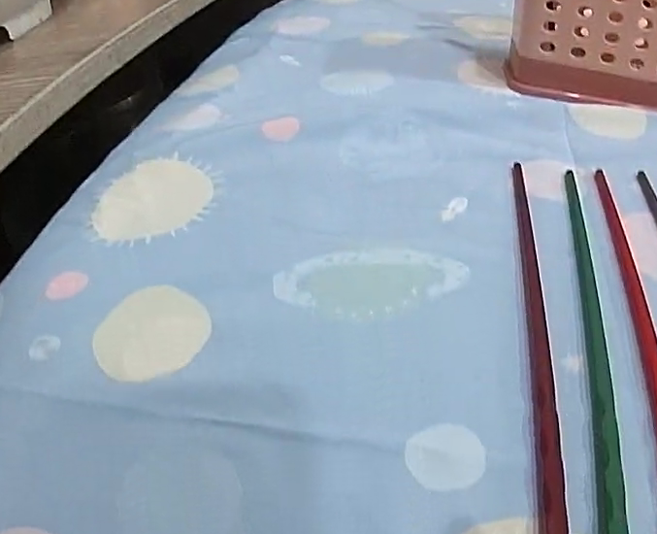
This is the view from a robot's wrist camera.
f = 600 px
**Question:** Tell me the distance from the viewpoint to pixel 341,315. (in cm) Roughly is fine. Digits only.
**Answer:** 22

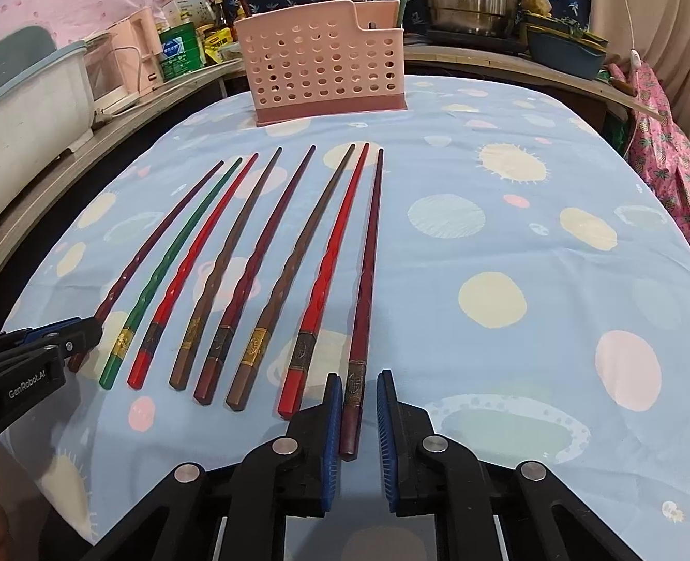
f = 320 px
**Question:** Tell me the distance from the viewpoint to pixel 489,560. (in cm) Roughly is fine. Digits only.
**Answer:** 4

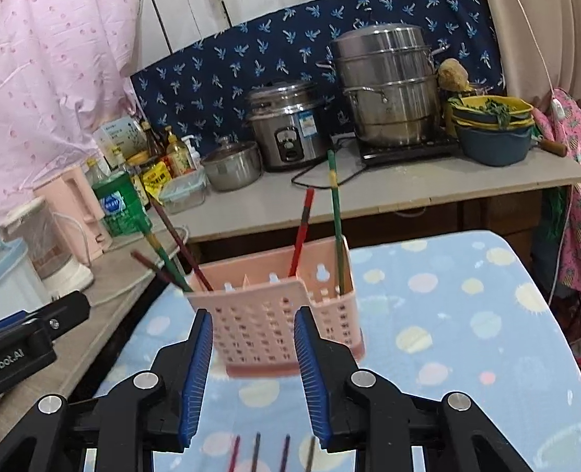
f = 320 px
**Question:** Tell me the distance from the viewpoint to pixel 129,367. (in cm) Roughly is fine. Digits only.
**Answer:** 45

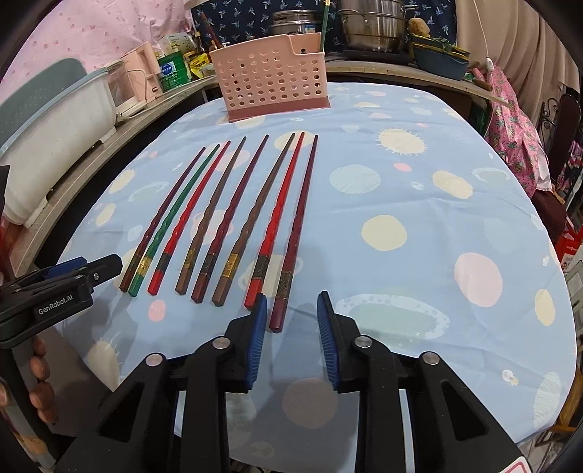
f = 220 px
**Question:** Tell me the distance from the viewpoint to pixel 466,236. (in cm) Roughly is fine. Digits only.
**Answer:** 14

